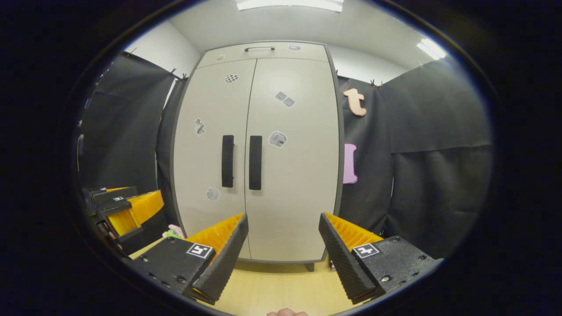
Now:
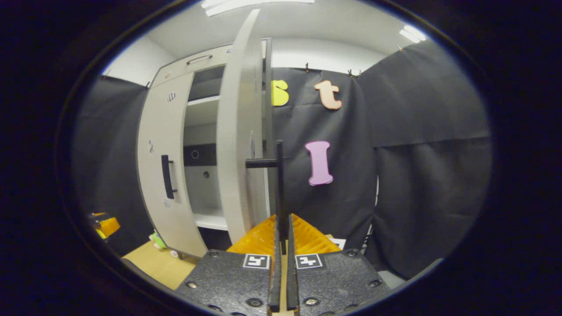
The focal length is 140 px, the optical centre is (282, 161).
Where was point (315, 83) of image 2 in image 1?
[344, 89]
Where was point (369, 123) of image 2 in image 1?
[388, 130]
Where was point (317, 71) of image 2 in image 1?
[345, 79]
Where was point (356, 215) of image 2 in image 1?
[372, 215]
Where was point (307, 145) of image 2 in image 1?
hidden
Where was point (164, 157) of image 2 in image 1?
[227, 137]
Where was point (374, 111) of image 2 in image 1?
[393, 120]
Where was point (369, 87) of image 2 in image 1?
[389, 98]
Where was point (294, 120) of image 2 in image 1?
hidden
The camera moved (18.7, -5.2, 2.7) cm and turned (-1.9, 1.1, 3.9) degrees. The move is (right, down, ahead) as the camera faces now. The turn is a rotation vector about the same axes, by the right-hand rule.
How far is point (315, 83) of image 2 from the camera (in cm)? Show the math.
Same point in image 1: (344, 89)
Lens distortion: too large to triangulate
Depth ~ 87.9 cm
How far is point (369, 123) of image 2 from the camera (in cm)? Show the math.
Same point in image 1: (388, 130)
Lens distortion: too large to triangulate
Depth ~ 87.6 cm
